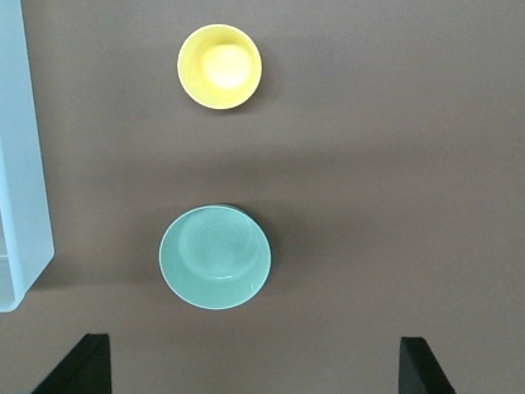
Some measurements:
Depth aside, aligning with the yellow cup at [218, 58] needs a move of 2.6 inches to the left and 5.4 inches up.
